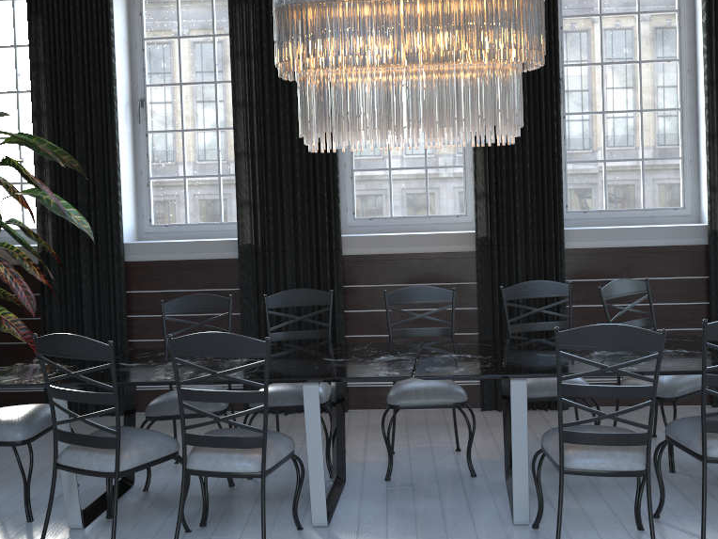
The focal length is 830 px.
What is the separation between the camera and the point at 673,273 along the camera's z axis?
18.0 feet

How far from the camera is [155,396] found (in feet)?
19.9

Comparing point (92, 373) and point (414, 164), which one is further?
point (414, 164)

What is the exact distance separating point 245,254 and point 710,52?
3396 millimetres

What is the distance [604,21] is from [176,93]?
10.4 ft

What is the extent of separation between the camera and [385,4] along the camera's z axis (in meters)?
3.64

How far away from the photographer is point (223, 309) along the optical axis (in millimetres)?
4743

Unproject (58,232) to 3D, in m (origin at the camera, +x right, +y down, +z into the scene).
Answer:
(-2.12, -0.26, 6.00)

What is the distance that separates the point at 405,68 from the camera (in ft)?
12.2

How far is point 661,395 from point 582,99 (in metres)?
2.43

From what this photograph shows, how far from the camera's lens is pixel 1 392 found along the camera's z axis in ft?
20.4

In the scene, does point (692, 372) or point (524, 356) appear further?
point (524, 356)

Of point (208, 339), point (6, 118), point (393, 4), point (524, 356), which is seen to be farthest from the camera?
point (6, 118)

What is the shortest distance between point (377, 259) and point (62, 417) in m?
2.54

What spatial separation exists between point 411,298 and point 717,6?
281 centimetres

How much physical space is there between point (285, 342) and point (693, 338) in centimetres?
275

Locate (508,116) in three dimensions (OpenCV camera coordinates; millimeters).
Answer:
(683, -698, 3736)

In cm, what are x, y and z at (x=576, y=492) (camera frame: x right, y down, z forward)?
(105, 108, 404)

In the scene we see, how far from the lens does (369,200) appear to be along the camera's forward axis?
609 cm

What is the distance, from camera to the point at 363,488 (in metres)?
4.26

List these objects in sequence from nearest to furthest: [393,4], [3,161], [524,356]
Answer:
[393,4] < [524,356] < [3,161]

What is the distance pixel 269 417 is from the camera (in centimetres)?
579

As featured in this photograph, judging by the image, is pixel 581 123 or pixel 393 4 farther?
pixel 581 123
